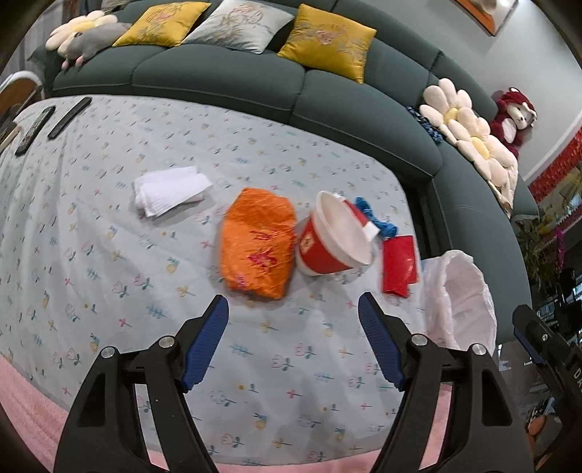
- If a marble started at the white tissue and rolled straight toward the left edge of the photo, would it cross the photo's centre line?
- No
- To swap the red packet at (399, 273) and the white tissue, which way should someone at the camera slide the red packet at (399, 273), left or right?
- Left
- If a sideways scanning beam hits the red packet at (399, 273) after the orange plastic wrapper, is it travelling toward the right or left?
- Right
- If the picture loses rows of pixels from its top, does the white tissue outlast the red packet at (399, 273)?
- No
